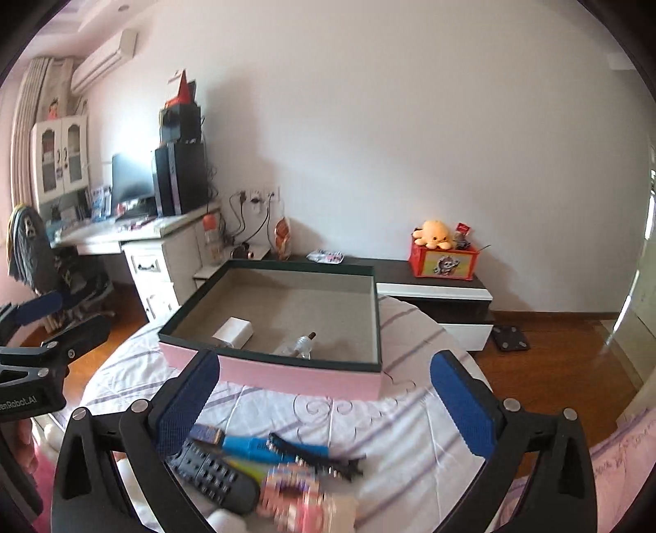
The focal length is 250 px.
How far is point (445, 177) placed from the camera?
1152 millimetres

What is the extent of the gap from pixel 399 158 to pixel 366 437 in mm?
1267

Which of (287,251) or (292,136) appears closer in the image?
(292,136)

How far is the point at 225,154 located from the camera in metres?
1.238

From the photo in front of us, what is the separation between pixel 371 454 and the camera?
0.201 meters

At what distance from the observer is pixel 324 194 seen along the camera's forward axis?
1291 mm

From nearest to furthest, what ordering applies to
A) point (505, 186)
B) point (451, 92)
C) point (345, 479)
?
point (345, 479) < point (451, 92) < point (505, 186)

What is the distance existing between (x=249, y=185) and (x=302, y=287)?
1.067 metres

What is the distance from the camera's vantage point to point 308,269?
461 mm

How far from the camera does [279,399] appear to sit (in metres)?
0.266

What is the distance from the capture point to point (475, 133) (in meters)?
1.006

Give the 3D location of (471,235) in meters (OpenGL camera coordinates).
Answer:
(0.857, 0.265, -1.270)

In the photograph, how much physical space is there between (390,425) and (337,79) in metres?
1.409

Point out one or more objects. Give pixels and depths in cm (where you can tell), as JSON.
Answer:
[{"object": "black hair clip", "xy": [319, 460], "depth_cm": 18.3}, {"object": "small clear glass bottle", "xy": [301, 347]}, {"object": "white charger", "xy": [235, 332], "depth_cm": 33.1}, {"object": "low dark cabinet", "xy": [434, 282], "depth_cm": 115.4}, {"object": "plush toy", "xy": [434, 234], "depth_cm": 111.1}, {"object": "black remote", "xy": [213, 480], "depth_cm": 14.7}]

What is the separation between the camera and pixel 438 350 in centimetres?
32.6

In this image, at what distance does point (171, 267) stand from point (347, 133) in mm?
1073

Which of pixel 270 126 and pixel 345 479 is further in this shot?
pixel 270 126

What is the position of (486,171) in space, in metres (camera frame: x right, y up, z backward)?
(0.899, 0.606, -1.090)
